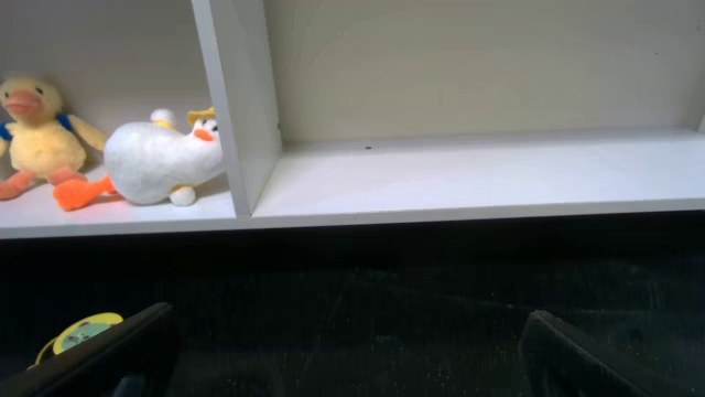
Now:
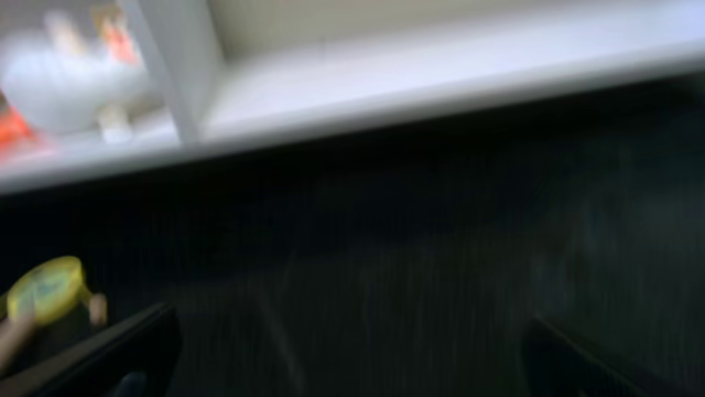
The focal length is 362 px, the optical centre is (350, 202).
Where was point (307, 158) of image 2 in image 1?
[342, 246]
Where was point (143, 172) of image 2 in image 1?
[193, 238]
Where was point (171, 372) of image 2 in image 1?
on the gripper
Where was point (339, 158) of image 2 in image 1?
[371, 251]
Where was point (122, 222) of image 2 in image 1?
[167, 283]
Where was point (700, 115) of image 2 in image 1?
out of view
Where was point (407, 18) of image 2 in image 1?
[447, 133]
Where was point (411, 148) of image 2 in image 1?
[440, 251]
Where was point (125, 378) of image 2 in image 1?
on the gripper
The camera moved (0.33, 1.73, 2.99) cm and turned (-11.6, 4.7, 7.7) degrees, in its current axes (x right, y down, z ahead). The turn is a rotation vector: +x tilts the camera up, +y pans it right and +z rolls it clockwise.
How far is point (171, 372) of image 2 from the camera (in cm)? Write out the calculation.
Match in image 1: it moves with the camera, so can't triangulate
Depth by eye ≈ 9.3 cm
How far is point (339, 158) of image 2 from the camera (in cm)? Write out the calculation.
Match in image 1: (371, 251)
Lens distortion: small
Corrected for the turn = (371, 251) rotated by (11.6, -4.7, -7.7) degrees = (343, 176)
Disparity in y = 176 - 158 = 18 px
Pixels from centre = 176 - 202 = -26 px
Depth = (focal length · move down - pixels from centre · move ahead) / disparity = (362 · 1.73 - (-26) · 2.99) / 18 = (626.26 - (-77.74)) / 18 = 704 / 18 = 39.1 cm
